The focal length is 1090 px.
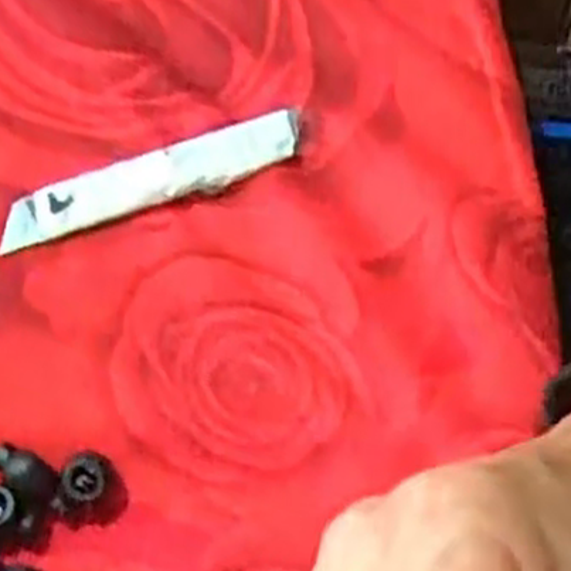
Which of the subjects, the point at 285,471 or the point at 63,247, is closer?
the point at 285,471

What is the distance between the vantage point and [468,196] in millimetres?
353

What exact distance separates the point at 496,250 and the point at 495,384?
0.158ft

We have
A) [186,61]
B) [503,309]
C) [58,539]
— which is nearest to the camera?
[58,539]

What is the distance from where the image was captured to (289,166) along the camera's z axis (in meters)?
0.359

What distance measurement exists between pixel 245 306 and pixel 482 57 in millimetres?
135

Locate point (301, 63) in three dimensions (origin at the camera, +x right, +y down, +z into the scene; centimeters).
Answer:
(0.5, -7.6, 37.8)

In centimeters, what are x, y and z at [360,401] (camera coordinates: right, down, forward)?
(2.1, 3.3, 31.2)

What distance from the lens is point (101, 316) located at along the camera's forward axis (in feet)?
1.070

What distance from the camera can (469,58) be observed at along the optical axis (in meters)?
0.394

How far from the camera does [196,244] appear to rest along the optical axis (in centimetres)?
33.9

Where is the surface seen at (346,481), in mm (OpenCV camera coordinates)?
(17, 54, 301)

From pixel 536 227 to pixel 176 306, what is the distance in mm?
117

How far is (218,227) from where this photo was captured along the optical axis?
34.4 cm

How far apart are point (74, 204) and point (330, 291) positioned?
0.086 meters

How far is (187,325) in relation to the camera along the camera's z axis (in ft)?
1.062

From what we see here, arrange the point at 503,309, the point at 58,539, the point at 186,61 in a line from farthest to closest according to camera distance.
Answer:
1. the point at 186,61
2. the point at 503,309
3. the point at 58,539

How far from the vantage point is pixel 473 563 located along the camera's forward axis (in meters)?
0.187

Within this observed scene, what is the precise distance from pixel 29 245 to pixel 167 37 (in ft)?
0.325

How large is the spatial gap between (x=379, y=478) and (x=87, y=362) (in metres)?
0.091

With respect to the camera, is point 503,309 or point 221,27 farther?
point 221,27

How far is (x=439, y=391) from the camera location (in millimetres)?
315

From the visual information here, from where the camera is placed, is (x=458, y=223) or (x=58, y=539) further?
(x=458, y=223)
